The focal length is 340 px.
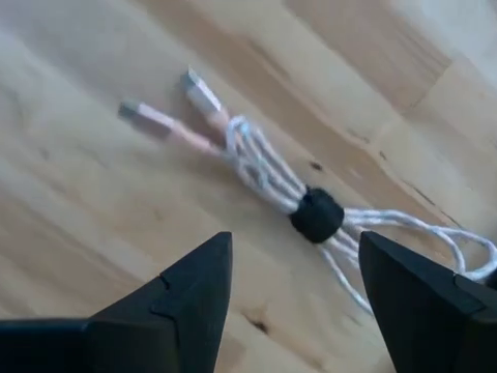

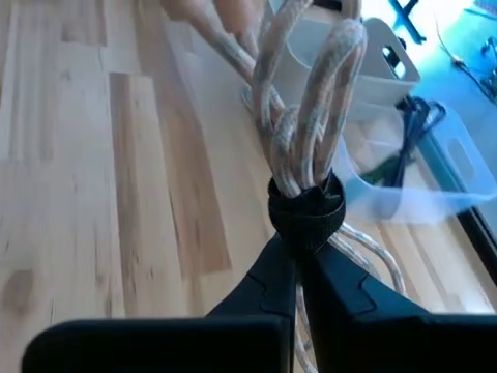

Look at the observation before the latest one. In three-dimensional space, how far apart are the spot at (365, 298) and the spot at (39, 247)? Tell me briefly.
Straight line: 167 mm.
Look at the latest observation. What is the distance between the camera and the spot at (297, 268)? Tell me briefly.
Approximately 82 mm.
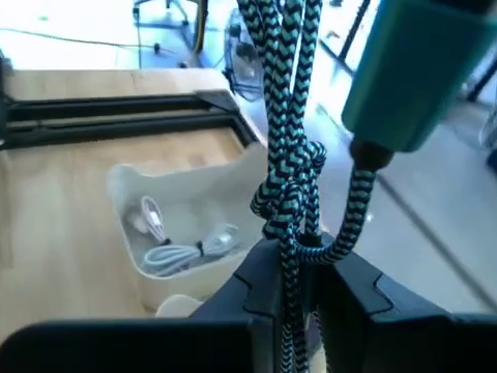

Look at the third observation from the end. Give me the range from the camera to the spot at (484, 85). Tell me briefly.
It's about 168 mm away.
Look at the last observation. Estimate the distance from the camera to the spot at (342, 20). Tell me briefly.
The camera is 3678 mm from the spot at (342, 20).
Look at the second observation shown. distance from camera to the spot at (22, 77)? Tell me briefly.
326 mm.
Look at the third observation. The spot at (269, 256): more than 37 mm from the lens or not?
Yes.
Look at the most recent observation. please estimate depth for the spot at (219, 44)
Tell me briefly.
Somewhere near 2549 mm.
